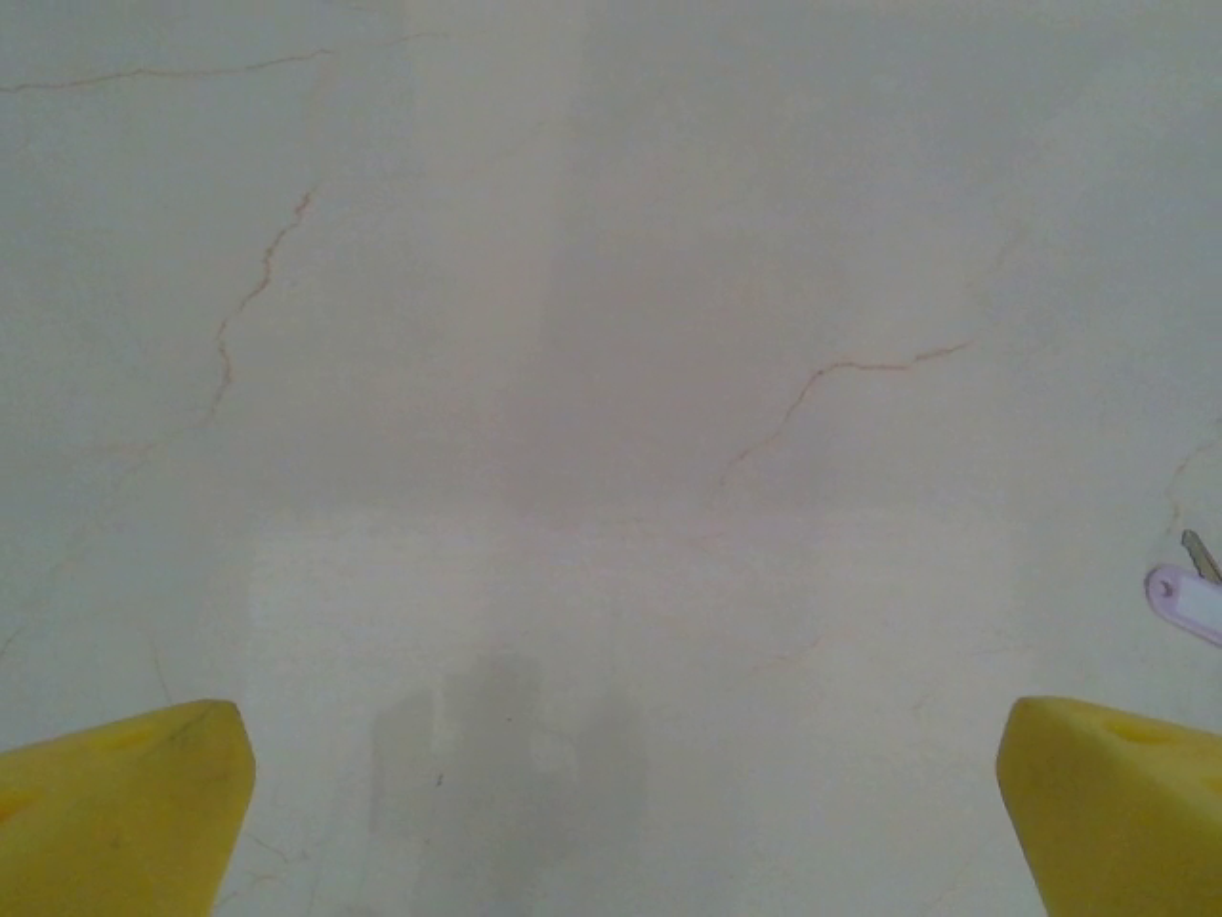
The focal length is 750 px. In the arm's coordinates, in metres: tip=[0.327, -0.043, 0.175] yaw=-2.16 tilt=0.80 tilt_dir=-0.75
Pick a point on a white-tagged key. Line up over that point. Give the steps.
White-tagged key: at (1180, 597)
Where the gripper would land: (541, 727)
Error right in the image ≈ 0.248 m
Error up in the image ≈ 0.046 m
Image right, in the arm's axes = (cos(yaw), sin(yaw)) = (cos(-2.16), sin(-2.16)) = (-0.556, -0.831)
Image up, in the arm's axes = (-sin(yaw), cos(yaw)) = (0.831, -0.556)
Move = error right × image right + error up × image up = 0.248 × (-0.556, -0.831) + 0.046 × (0.831, -0.556) = (-0.100, -0.232) m
Target = tip + move = (0.327, -0.043) + (-0.100, -0.232) = (0.227, -0.275) m
Length of the move = √((-0.100)² + (-0.232)²) = 0.253 m
Lined up before moving (within 0.02 m)? 0.253 ≥ 0.02, so no
